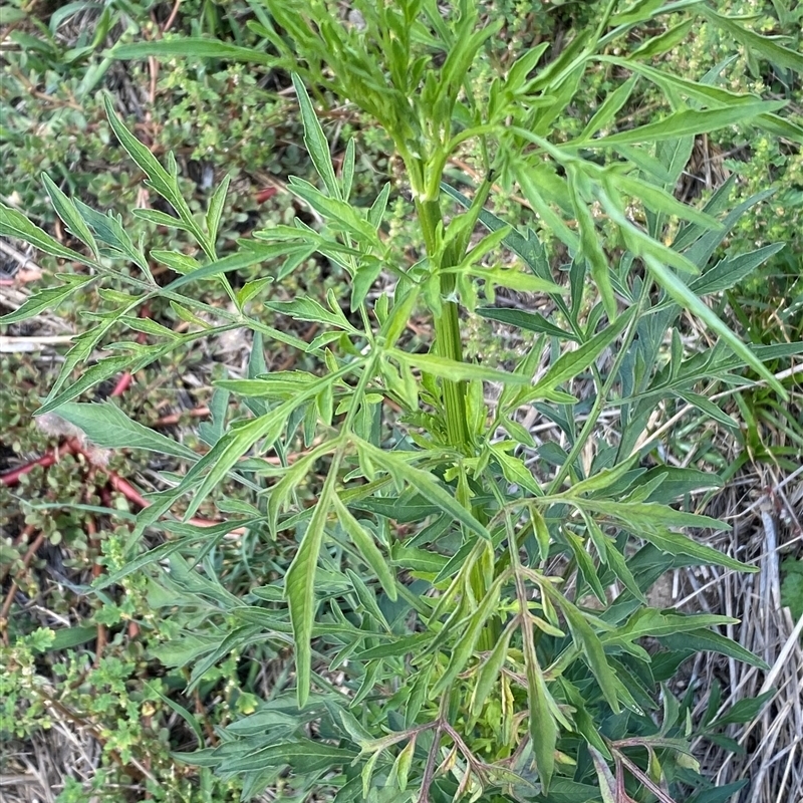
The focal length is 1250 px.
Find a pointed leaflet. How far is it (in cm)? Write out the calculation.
Position in the image: (307, 584)
Edge pixels: (299, 707), (337, 454)
Size in pixels = √((337 − 299)² + (707 − 454)²) = 256 px
True size ≈ 8.4 cm
Distance = focal length × true size ÷ size in pixels = 1250 × 8.4 ÷ 256 = 41.0 cm
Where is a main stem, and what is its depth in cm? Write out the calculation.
Position in the image: (452, 387)
Edge pixels: (431, 201), (488, 649)
Size in pixels = √((488 − 431)² + (649 − 201)²) = 452 px
True size ≈ 17.1 cm
Distance = focal length × true size ÷ size in pixels = 1250 × 17.1 ÷ 452 = 47.3 cm
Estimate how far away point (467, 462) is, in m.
0.499
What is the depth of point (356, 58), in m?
0.413
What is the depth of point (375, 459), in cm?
42.9
